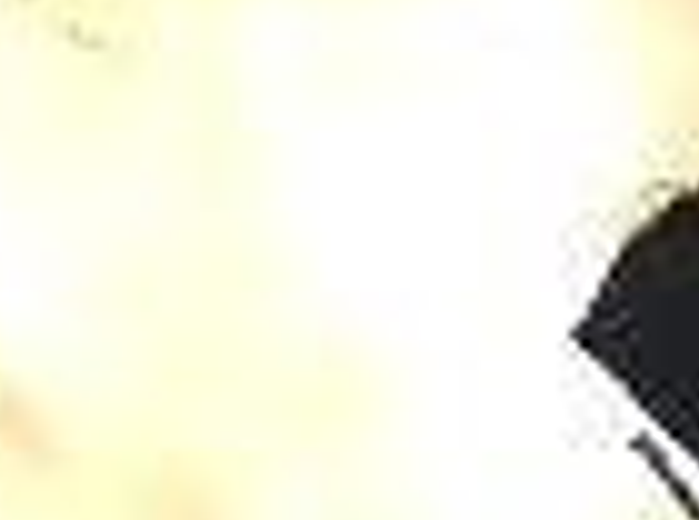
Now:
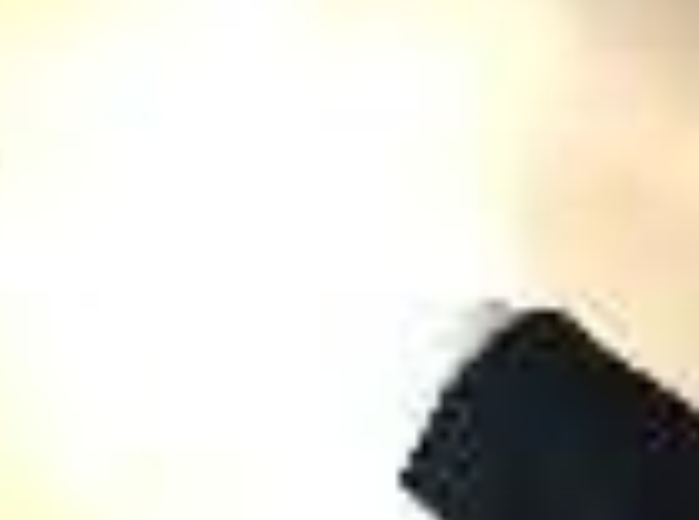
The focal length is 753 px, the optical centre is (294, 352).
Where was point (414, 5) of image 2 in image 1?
out of view
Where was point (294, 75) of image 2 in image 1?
[583, 33]
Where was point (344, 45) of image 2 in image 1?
[615, 18]
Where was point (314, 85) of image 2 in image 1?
[595, 39]
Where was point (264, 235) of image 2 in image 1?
[557, 127]
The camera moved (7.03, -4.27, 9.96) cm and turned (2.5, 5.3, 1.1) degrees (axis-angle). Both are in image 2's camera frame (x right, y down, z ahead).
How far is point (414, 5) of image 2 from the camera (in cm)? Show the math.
Match in image 1: out of view, so can't triangulate
Estimated depth ≈ 12.1 cm
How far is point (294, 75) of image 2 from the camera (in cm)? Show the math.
Match in image 1: (583, 33)
Lens distortion: too large to triangulate
Estimated depth ≈ 13.7 cm
